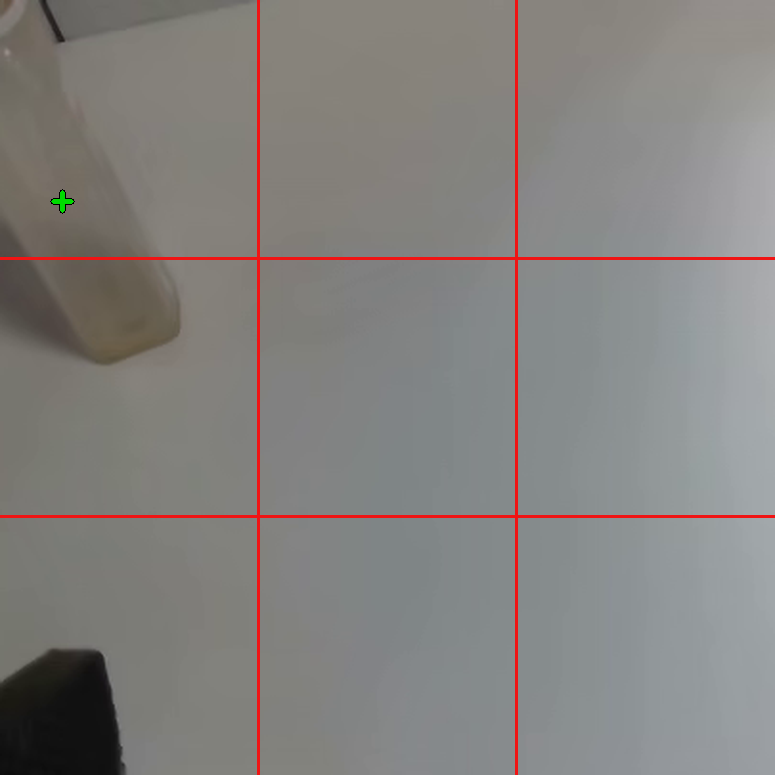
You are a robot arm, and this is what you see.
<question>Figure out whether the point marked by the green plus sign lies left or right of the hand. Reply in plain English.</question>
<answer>In this image, the point marked by the green plus sign sits on the gripper's left.</answer>
